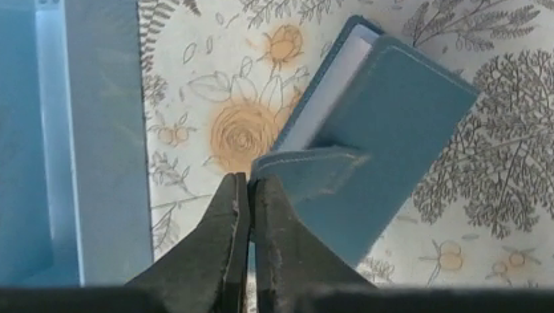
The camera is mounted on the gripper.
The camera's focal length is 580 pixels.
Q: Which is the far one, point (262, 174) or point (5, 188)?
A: Point (5, 188).
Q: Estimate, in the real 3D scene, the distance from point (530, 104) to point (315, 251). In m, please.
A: 0.209 meters.
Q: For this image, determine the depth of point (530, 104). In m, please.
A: 0.266 meters.
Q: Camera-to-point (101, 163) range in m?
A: 0.287 meters.
